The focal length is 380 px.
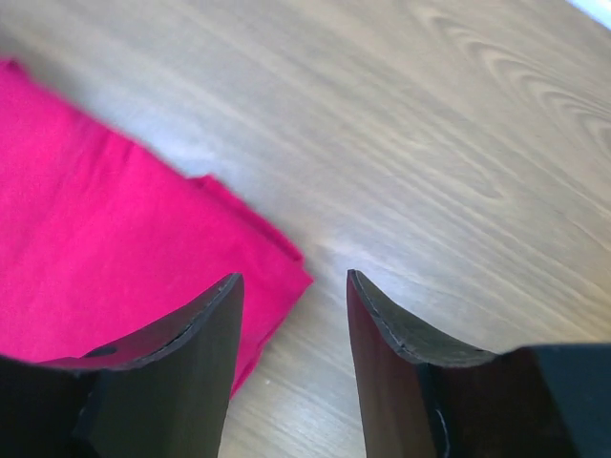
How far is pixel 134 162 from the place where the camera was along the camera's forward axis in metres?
0.23

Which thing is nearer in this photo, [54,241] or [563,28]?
[54,241]

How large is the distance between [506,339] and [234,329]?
8.12 inches

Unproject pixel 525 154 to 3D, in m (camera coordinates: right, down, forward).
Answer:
(0.148, -0.053, 0.254)

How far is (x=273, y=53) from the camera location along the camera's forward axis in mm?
247

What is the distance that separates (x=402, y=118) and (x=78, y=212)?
0.21m

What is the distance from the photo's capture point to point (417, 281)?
9.89 inches

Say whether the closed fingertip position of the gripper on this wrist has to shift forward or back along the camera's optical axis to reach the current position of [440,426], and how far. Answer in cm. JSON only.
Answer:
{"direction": "back", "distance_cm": 9.5}

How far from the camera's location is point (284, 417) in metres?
0.25

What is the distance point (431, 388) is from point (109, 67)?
0.27m

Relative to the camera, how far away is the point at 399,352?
7.1 cm

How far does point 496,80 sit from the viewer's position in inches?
9.96

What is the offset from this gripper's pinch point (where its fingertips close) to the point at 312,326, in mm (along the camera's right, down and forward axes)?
(9, 43, 99)

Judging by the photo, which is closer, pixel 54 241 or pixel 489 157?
pixel 54 241

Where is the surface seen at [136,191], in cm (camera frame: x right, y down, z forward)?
(-10.8, -2.6, 23.7)

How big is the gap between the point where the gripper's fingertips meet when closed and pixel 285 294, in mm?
85

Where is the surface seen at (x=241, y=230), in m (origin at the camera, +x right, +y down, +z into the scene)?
(-0.041, -0.001, 0.236)

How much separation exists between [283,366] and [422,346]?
189 millimetres

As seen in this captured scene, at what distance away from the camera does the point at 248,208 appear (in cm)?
23.6

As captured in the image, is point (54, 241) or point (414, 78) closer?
point (54, 241)

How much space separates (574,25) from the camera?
255 millimetres

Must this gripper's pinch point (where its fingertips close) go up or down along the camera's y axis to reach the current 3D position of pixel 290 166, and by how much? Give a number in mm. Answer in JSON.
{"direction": "up", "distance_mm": 62}

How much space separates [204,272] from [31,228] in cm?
10.9

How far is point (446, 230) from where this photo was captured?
0.826 feet

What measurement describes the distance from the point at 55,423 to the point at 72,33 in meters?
0.28
